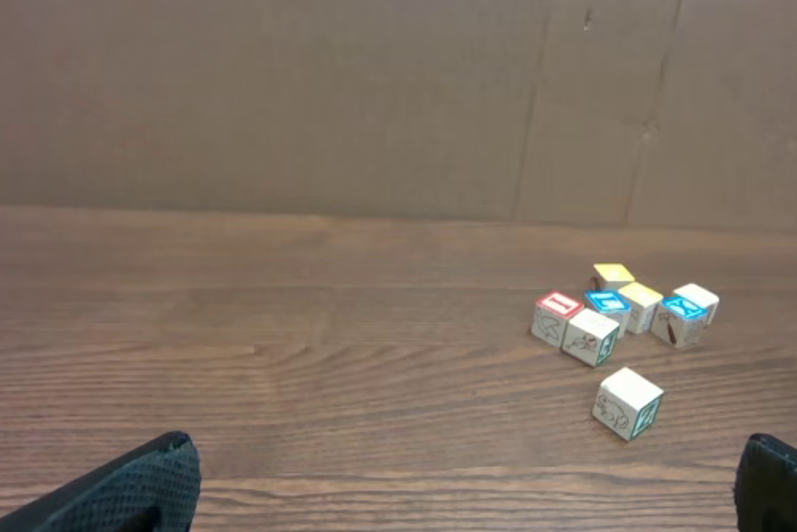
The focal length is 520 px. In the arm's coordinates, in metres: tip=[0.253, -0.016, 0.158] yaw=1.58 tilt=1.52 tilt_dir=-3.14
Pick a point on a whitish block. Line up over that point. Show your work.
Whitish block: pixel (627, 402)
Going straight down, the gripper lands: below the picture
Error right in the picture: about 0.123 m
Error up in the picture: about 0.181 m
Picture right, in the arm's axes = (cos(yaw), sin(yaw)) = (cos(1.58), sin(1.58)) = (-0.009, 1.000)
Picture up, in the arm's axes = (-sin(yaw), cos(yaw)) = (-1.000, -0.009)
Move = error right * picture right + error up * picture up = 0.123 * (-0.009, 1.000) + 0.181 * (-1.000, -0.009) = (-0.182, 0.121) m
New position = tip + move = (0.253, -0.016) + (-0.182, 0.121) = (0.071, 0.105) m
Length of the move = sqrt((-0.182)^2 + 0.121^2) = 0.219 m
Lined up before moving (within 0.02 m)? 0.219 >= 0.02, so no
